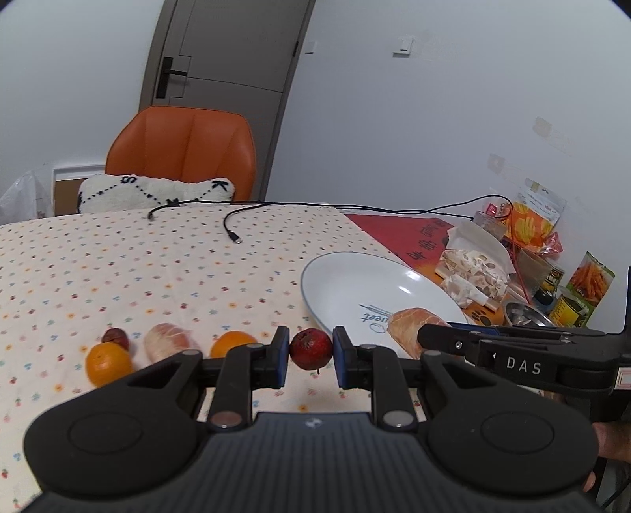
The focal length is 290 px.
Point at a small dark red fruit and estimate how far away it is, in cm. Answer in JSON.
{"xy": [311, 346], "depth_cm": 13.3}
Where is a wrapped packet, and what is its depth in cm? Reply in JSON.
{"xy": [473, 268], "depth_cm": 45.3}
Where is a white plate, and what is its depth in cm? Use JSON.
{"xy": [355, 276], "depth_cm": 38.3}
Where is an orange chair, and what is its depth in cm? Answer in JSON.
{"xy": [181, 149], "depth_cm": 80.0}
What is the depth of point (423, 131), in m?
0.94
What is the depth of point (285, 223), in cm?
53.0
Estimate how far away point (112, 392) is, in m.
0.06
